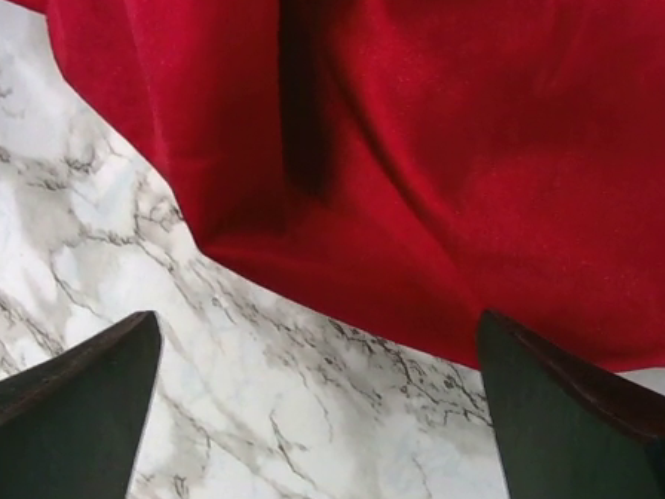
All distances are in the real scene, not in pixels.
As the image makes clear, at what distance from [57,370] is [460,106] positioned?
0.12 m

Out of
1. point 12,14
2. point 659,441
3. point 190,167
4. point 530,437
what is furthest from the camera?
point 12,14

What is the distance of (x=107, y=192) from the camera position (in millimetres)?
241

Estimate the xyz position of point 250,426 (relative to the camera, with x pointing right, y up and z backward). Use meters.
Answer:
(-0.034, -0.073, -0.240)

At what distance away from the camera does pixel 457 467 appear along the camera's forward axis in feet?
0.66

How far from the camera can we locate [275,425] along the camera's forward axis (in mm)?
234

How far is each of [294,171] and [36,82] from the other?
0.13 meters

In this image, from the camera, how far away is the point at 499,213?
163 millimetres

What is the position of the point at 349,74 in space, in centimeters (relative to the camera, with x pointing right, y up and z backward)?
(0.5, 5.0, -16.6)

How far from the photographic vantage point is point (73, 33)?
0.20 meters

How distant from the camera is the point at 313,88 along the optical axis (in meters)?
0.17

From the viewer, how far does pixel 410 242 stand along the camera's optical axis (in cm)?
17.6

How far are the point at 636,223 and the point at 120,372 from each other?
0.13 meters

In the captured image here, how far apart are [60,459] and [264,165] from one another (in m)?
0.09

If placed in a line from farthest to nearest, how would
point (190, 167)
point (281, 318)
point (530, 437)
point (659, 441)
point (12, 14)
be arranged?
point (12, 14), point (281, 318), point (190, 167), point (530, 437), point (659, 441)

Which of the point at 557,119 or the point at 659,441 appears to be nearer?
the point at 659,441

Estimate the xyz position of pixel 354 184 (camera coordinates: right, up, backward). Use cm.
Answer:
(0.7, 2.0, -18.0)

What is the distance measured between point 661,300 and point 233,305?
14.6 centimetres

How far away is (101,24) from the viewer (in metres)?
0.19

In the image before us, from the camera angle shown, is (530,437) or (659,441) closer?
(659,441)

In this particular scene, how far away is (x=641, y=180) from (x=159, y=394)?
0.21m

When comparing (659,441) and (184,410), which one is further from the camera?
(184,410)

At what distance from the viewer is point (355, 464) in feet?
0.72
